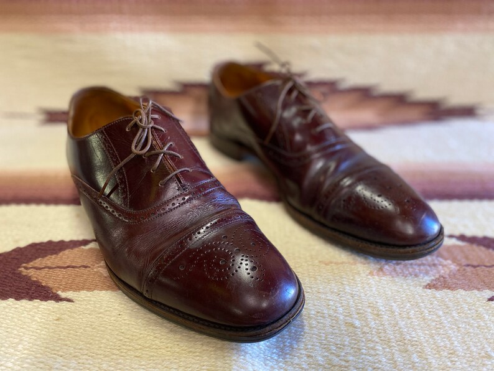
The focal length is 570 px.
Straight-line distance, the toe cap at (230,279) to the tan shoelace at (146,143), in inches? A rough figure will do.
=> roughly 5 inches
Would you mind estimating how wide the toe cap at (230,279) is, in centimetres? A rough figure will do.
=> roughly 10 centimetres
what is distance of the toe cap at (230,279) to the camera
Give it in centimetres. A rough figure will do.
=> roughly 39 centimetres
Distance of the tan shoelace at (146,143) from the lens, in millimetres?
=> roughly 451 millimetres
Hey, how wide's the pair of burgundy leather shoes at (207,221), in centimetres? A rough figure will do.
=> roughly 29 centimetres
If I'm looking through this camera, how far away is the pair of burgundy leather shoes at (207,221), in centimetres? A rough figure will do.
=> roughly 42 centimetres
